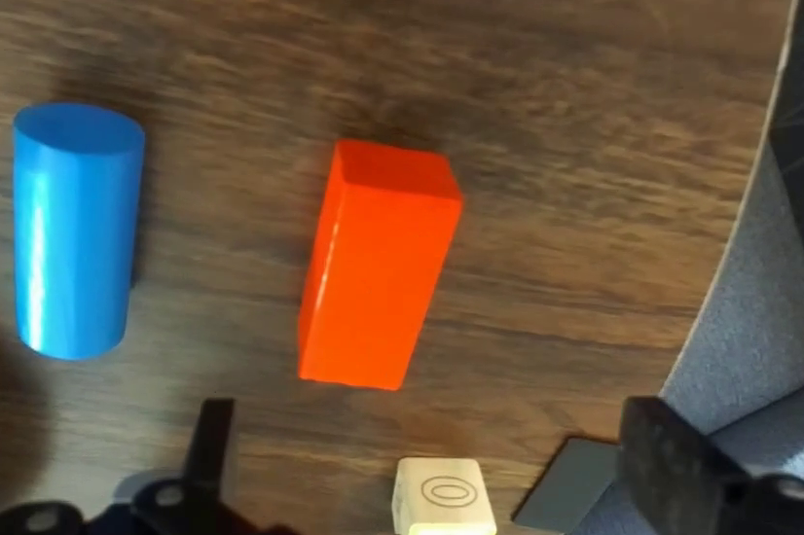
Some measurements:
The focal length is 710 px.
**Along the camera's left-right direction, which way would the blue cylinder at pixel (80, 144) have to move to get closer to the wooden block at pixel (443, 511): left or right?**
right

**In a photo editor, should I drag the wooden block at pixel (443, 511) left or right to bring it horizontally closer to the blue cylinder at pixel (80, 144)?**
left

